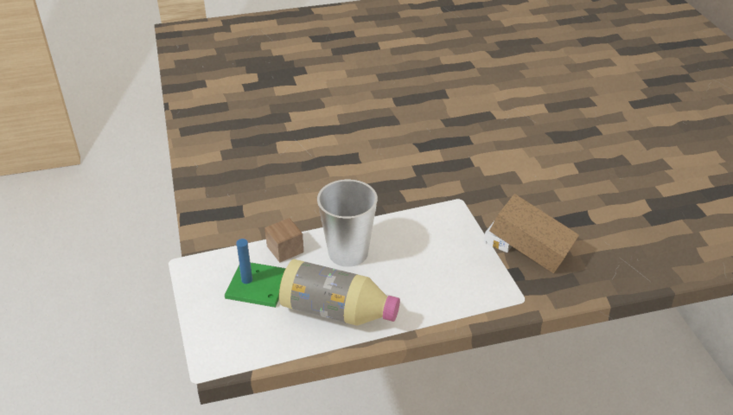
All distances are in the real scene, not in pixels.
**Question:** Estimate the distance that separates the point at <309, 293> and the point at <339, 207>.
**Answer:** 6.1 inches.

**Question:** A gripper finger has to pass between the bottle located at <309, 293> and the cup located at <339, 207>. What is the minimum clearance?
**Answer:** 1.7 inches.

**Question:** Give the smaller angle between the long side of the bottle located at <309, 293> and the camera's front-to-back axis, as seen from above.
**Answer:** 71°.

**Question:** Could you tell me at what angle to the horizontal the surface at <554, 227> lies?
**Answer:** 16°.

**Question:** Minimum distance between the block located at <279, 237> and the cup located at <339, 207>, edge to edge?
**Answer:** 1.1 inches.

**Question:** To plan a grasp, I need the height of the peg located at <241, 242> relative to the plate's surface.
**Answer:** 2.6 inches.

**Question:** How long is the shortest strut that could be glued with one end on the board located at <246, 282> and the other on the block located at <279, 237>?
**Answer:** 0.5 inches.

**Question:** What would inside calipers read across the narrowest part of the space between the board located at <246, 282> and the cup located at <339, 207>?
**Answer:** 2.2 inches.

